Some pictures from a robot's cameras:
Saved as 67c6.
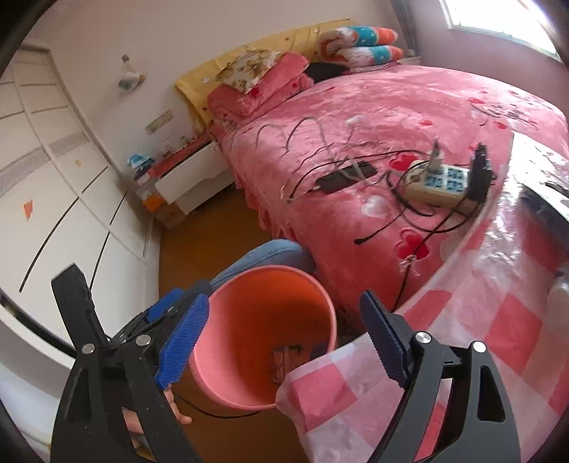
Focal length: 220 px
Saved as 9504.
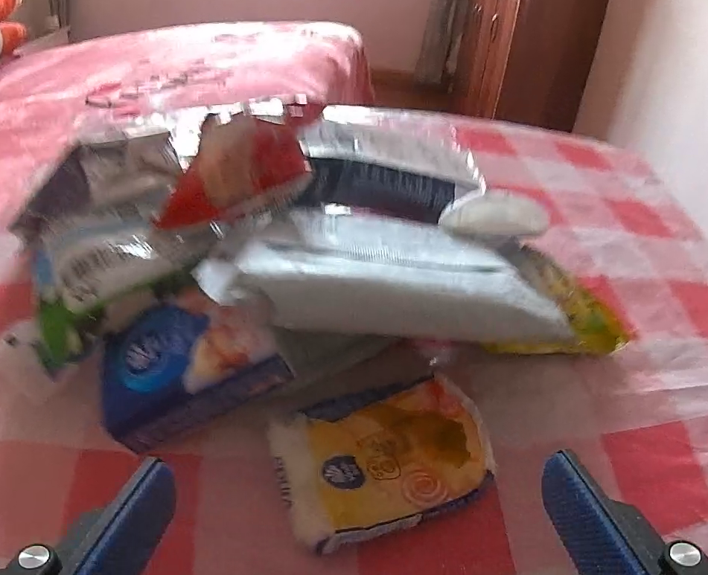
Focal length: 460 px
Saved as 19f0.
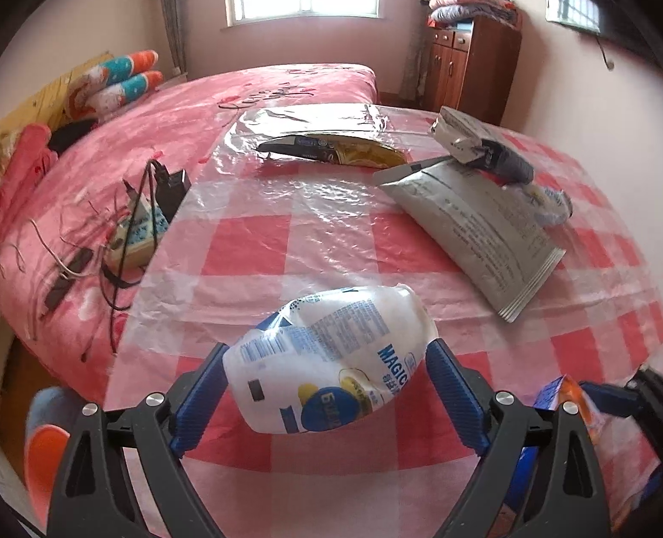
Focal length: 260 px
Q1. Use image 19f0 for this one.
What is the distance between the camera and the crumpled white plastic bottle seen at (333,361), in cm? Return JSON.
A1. {"value_cm": 9.6}

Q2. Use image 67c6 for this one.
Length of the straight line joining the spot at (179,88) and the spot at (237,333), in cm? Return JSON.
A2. {"value_cm": 179.3}

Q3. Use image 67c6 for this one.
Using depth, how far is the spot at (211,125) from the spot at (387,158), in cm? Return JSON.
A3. {"value_cm": 146.8}

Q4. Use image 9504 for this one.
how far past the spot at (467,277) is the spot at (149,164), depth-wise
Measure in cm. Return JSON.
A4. {"value_cm": 2.7}

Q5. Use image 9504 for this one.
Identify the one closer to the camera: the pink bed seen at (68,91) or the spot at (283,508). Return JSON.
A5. {"value": "spot at (283,508)"}

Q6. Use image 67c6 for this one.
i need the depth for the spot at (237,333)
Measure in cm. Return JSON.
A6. {"value_cm": 37.2}

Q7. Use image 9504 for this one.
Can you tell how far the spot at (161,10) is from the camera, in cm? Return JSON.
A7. {"value_cm": 216.1}

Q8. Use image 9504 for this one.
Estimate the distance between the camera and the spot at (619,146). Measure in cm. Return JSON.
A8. {"value_cm": 115.9}

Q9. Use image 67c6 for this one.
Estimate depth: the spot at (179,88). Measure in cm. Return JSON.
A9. {"value_cm": 128.9}

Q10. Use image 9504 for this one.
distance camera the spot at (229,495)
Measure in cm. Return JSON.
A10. {"value_cm": 15.2}

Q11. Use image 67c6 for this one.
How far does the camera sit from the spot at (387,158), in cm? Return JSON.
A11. {"value_cm": 46.5}

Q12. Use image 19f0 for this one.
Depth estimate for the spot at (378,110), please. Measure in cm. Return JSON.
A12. {"value_cm": 33.4}

